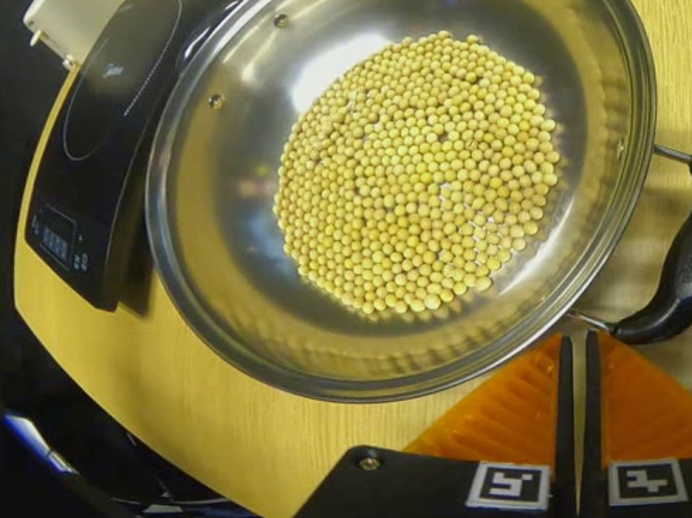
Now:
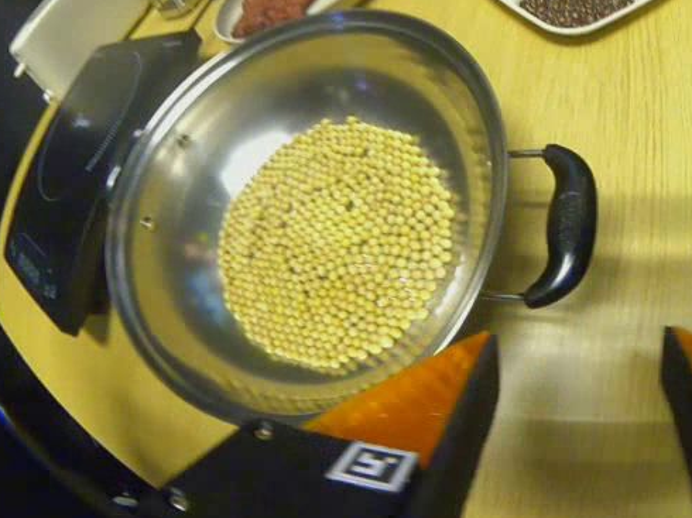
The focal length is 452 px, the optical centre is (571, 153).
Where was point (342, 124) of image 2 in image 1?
[427, 37]
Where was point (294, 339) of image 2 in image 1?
[395, 254]
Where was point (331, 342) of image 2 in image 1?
[443, 250]
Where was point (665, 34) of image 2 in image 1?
out of view
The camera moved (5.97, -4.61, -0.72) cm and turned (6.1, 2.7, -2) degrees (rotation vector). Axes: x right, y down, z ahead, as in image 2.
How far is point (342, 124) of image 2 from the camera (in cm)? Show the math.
Same point in image 1: (427, 37)
Lens distortion: too large to triangulate
Estimated depth ≈ 29.2 cm
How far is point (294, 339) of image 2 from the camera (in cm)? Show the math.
Same point in image 1: (395, 254)
Lens distortion: too large to triangulate
Estimated depth ≈ 20.4 cm
